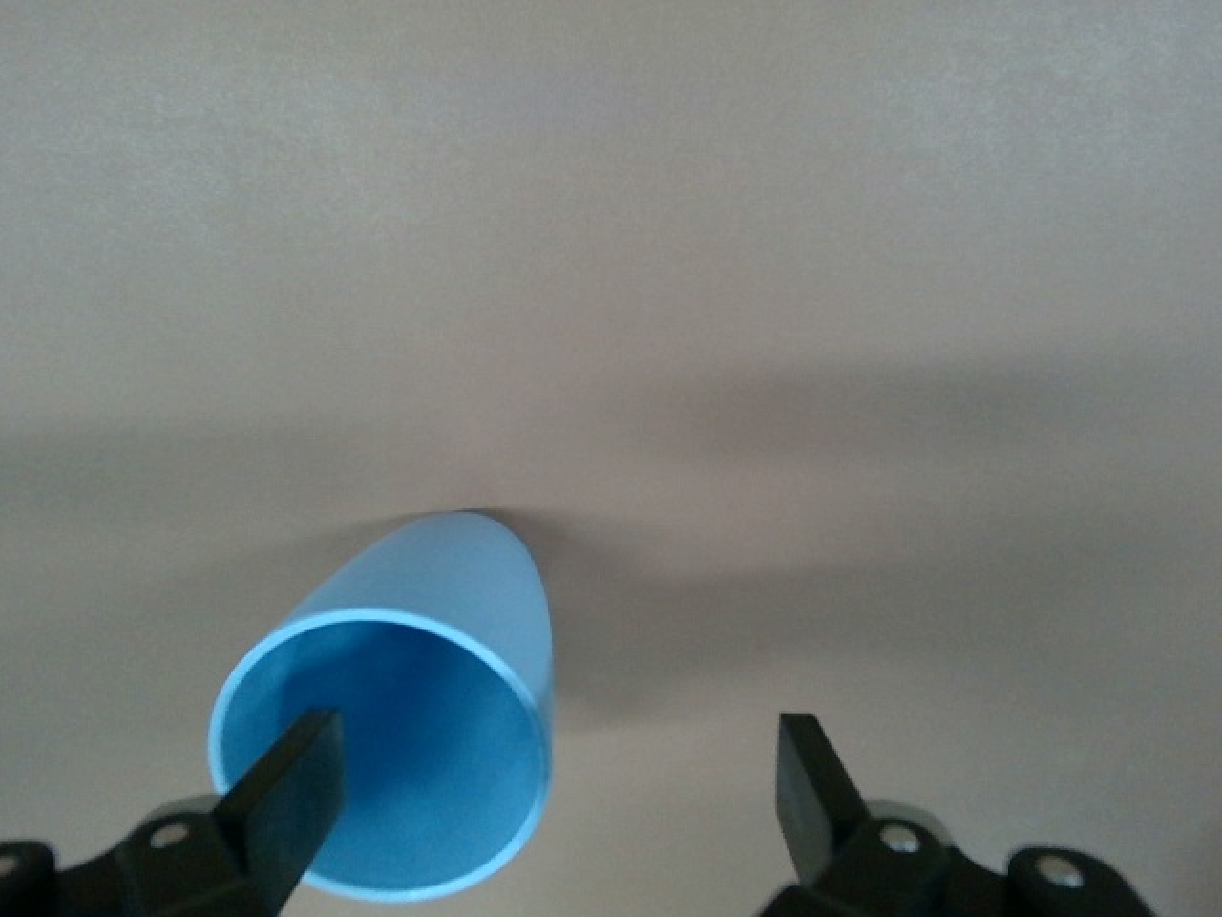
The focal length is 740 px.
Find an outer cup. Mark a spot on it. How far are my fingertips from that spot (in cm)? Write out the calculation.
Where the fingertips would meet: at (567, 730), depth ≈ 16.4 cm
Outer cup: at (443, 816), depth ≈ 19.5 cm
Forward = object depth - fingertip depth = 19.5 - 16.4 = 3.1 cm
Right of the fingertips ≈ -3.5 cm
Down from the fingertips ≈ 3.5 cm
Total distance = sqrt(forward^2 + right^2 + down^2) = sqrt(3.1^2 + (-3.5)^2 + 3.5^2) = 5.8 cm
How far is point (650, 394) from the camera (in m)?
0.251
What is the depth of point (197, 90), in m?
0.225
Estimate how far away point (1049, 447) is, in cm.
25.8
